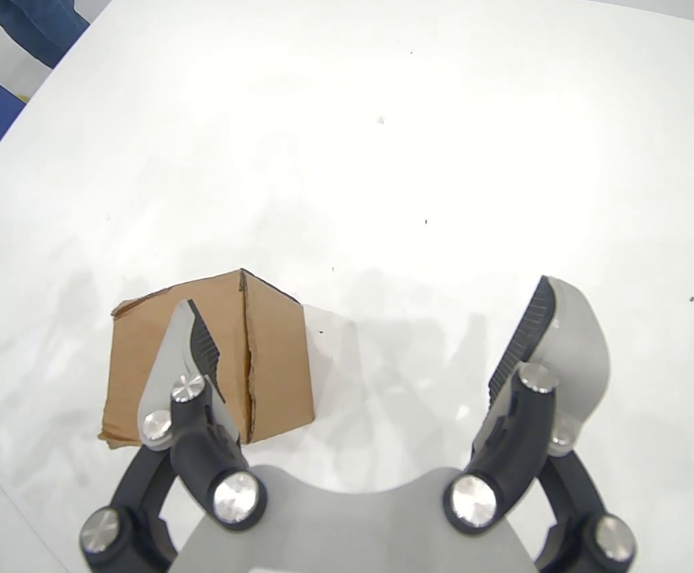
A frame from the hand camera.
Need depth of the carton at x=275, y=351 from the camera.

17.8 cm.

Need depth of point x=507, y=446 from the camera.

6.7 cm.

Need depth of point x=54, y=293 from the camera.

29.8 cm.

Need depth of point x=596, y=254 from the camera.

20.7 cm.

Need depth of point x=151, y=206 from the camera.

30.5 cm.

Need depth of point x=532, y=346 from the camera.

8.1 cm.

